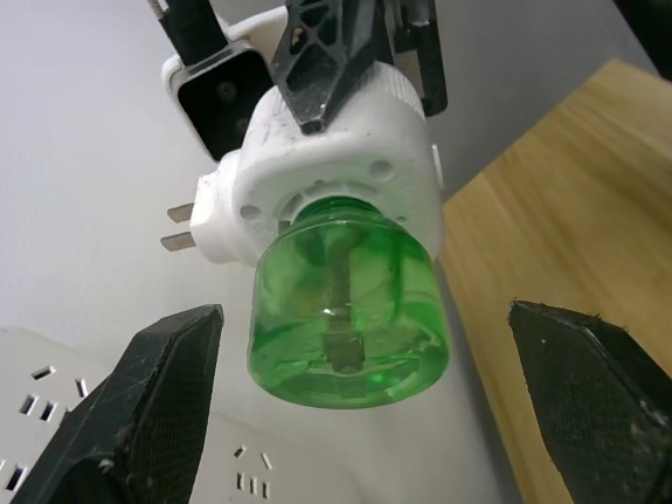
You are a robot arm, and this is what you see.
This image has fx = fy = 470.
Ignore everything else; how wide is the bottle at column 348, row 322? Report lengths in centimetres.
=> 4.1 centimetres
